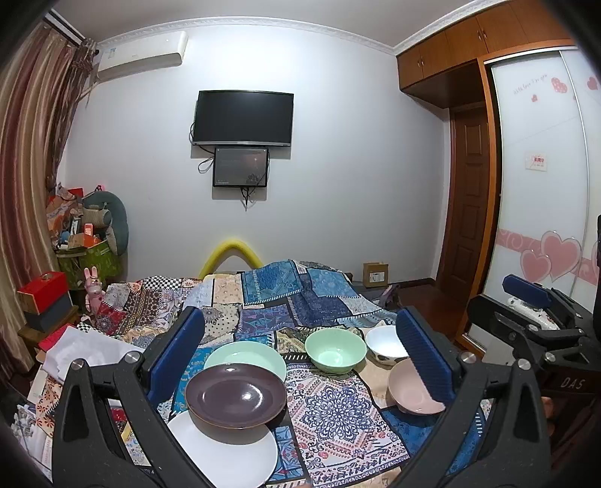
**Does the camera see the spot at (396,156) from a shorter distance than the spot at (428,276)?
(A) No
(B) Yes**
(B)

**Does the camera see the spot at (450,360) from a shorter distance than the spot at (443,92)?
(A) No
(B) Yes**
(B)

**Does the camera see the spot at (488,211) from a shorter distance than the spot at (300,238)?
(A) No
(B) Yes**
(B)

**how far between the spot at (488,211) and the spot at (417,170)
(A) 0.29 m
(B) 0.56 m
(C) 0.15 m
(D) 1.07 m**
(D)

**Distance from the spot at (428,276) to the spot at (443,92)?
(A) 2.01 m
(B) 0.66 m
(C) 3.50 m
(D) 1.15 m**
(A)

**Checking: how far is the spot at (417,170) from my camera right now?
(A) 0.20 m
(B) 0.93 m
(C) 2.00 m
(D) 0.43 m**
(C)

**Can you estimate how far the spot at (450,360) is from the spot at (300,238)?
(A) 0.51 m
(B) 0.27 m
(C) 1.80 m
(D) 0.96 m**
(C)

